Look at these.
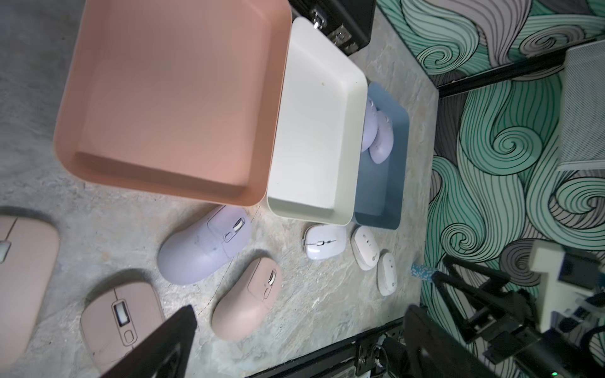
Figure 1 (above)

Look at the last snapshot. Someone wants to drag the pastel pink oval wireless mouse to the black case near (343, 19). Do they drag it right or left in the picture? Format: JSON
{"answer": "right"}
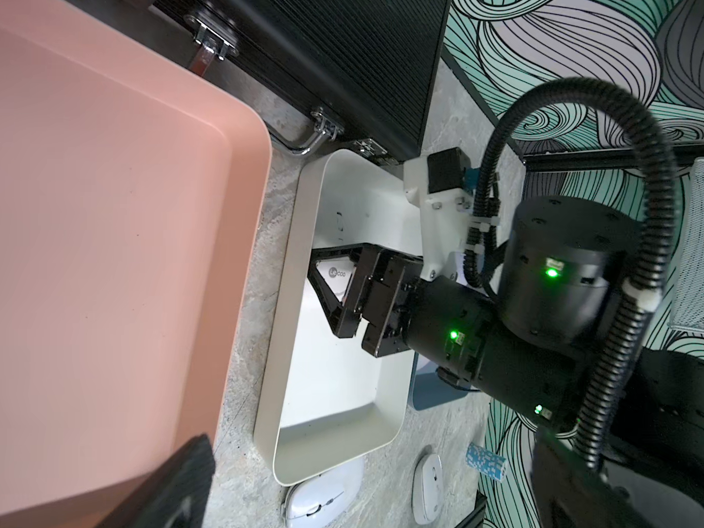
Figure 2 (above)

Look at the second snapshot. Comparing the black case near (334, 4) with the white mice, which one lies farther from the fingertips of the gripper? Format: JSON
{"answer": "white mice"}
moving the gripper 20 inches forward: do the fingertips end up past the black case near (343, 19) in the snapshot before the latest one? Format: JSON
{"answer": true}
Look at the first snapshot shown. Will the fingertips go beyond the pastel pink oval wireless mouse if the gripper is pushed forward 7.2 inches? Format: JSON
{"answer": true}
